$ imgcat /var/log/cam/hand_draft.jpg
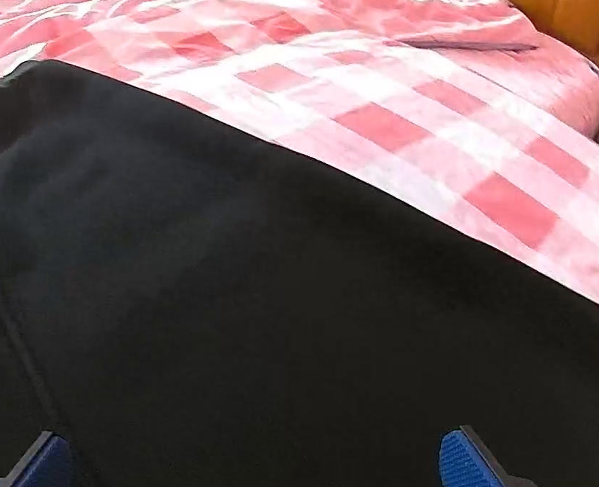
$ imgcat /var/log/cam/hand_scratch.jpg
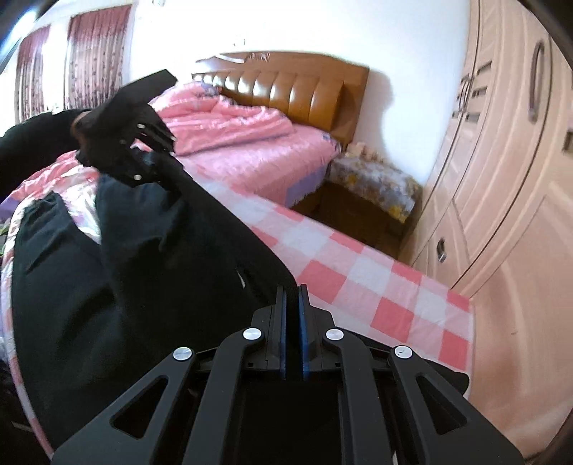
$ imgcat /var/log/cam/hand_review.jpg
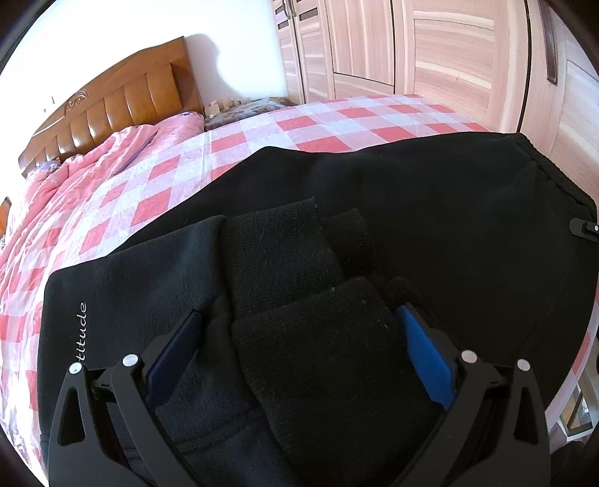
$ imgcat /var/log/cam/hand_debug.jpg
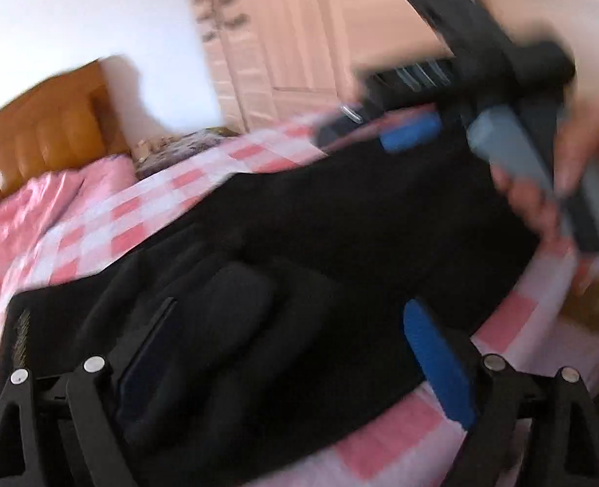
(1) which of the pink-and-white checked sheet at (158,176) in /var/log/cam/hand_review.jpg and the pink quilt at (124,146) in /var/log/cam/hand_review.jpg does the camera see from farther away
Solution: The pink quilt.
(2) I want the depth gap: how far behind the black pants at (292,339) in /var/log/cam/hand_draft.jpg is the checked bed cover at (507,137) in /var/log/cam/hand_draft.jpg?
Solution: 16.6 cm.
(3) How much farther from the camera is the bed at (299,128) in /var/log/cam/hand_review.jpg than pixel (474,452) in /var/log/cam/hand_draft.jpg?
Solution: 23.5 cm.
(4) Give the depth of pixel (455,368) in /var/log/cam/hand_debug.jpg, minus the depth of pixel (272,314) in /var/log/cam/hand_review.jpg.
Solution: -3.2 cm.
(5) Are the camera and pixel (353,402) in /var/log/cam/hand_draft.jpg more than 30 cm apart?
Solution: No.
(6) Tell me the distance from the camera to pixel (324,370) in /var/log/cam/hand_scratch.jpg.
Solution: 6.3 cm.
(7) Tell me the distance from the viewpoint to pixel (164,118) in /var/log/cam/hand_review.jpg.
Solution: 114.4 cm.
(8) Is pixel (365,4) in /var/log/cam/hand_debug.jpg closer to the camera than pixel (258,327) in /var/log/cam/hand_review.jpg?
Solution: No.
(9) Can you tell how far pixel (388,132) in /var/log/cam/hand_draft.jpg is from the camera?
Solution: 32.5 cm.
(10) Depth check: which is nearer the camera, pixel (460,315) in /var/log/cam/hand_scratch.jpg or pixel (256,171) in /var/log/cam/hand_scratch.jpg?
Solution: Pixel (460,315) in /var/log/cam/hand_scratch.jpg.
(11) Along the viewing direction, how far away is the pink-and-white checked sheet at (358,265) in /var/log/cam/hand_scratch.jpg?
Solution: 32.4 cm.
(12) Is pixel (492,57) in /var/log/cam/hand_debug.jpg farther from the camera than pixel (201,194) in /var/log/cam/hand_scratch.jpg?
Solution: No.
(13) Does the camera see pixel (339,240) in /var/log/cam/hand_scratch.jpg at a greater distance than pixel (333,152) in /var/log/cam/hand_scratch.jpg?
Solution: No.
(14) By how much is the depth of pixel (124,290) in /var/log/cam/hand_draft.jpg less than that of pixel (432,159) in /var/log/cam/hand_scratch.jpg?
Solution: 104.5 cm.
